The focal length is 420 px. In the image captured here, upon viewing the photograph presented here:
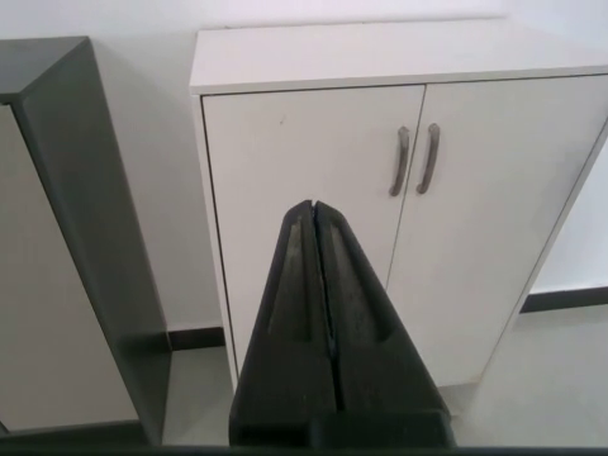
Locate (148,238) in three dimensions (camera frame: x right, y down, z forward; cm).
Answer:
(-29.8, 2.1, 77.9)

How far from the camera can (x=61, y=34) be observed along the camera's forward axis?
56.5cm

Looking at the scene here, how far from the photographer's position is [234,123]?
0.412m

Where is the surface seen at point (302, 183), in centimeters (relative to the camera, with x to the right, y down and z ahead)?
(-0.3, -5.0, 46.6)

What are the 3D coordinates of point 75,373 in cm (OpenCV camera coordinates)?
(-34.4, 21.8, 59.8)

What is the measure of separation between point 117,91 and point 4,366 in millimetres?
438

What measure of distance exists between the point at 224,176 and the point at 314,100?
0.124m

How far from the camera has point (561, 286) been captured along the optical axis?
107.4cm

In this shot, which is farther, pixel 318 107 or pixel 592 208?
pixel 592 208

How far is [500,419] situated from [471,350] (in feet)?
0.783

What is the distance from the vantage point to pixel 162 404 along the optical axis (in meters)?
0.830

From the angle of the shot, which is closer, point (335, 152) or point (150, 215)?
point (335, 152)

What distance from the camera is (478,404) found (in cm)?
87.2

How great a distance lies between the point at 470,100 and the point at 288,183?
0.687 feet

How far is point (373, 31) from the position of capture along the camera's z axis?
1.852ft

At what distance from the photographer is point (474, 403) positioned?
0.871m

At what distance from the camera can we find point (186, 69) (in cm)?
61.9

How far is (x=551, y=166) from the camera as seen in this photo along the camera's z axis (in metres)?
0.514

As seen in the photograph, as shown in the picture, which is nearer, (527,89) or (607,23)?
(527,89)

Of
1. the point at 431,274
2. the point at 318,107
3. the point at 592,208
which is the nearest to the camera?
the point at 318,107

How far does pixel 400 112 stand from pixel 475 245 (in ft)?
0.778

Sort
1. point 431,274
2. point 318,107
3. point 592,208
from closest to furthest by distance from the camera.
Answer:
1. point 318,107
2. point 431,274
3. point 592,208

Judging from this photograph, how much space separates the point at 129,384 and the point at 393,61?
1.969ft
